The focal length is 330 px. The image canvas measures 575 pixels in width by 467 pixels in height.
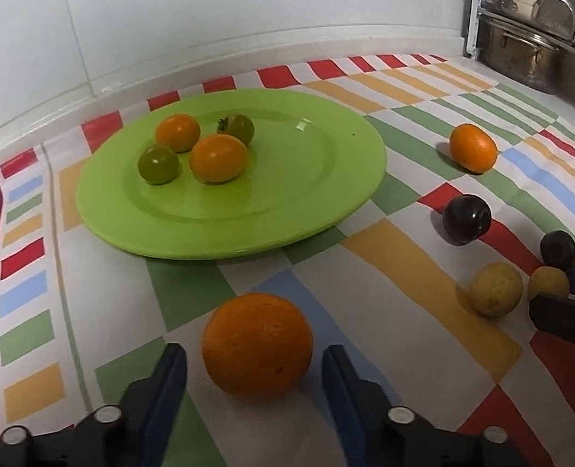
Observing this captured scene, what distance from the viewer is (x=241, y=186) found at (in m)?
0.211

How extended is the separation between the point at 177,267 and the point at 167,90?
0.779 ft

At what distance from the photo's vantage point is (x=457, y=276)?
0.528ft

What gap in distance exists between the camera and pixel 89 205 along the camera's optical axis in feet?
0.601

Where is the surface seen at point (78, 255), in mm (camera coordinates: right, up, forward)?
(-129, -11, 177)

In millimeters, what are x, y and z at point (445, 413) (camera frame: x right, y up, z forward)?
(67, -70, 110)

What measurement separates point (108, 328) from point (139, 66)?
28.2 cm

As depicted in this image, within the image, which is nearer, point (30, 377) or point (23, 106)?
point (30, 377)

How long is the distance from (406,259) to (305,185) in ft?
0.255

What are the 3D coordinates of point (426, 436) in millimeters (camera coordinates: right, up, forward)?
(35, -47, 63)

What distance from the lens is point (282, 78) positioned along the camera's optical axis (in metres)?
0.373

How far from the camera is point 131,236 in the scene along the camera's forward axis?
161mm

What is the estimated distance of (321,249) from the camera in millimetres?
176

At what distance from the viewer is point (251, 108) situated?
0.933 feet

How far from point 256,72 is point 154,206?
24.8cm

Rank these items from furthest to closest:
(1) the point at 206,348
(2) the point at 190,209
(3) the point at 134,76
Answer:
(3) the point at 134,76 → (2) the point at 190,209 → (1) the point at 206,348

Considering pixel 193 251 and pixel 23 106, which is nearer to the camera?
pixel 193 251

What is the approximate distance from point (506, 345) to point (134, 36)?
392 mm

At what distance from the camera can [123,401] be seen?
74mm

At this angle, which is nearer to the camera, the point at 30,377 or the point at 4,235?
the point at 30,377

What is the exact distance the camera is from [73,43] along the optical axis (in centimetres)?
23.7

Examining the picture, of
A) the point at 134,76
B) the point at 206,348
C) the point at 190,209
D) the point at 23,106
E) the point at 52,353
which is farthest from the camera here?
the point at 134,76

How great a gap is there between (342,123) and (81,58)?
0.853ft
